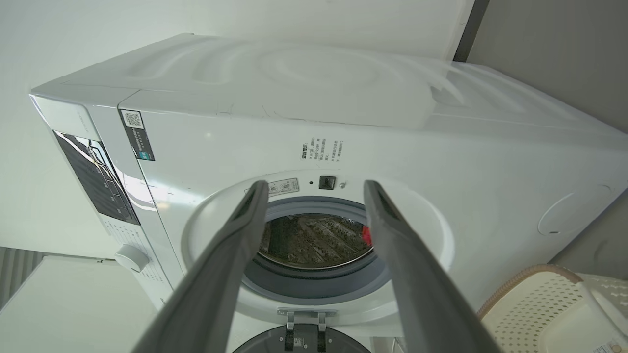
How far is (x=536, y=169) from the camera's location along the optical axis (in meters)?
0.307

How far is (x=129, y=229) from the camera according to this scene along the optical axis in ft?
1.275

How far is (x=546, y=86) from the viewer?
0.503 m

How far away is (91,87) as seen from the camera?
0.281m

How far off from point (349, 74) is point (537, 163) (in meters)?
0.321

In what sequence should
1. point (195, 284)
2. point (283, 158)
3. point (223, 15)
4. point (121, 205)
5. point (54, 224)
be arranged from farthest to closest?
point (54, 224) → point (223, 15) → point (121, 205) → point (283, 158) → point (195, 284)

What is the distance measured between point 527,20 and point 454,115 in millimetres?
498

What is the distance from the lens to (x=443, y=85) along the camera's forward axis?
46.0 centimetres

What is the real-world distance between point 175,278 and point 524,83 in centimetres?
89.4

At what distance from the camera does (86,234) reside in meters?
1.231

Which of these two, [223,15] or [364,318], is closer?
[364,318]

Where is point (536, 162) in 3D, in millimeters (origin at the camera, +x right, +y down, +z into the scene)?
(289, -15, 299)

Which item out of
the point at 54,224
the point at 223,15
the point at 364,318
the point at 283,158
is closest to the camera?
the point at 283,158

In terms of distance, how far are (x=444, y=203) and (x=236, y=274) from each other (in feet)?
1.107

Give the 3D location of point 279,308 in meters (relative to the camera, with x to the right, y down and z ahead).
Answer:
(-0.080, 0.326, 0.577)

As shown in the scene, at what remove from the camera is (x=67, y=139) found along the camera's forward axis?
0.291 metres

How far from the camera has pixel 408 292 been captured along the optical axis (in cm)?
6.6

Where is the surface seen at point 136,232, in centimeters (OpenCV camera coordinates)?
(-29.2, 9.7, 39.1)

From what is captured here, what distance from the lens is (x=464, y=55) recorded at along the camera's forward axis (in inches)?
30.60

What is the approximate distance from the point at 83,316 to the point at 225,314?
1673mm

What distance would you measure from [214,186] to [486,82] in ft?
2.002

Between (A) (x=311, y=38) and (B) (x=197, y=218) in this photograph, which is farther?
(A) (x=311, y=38)

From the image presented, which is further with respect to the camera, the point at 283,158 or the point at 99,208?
the point at 99,208
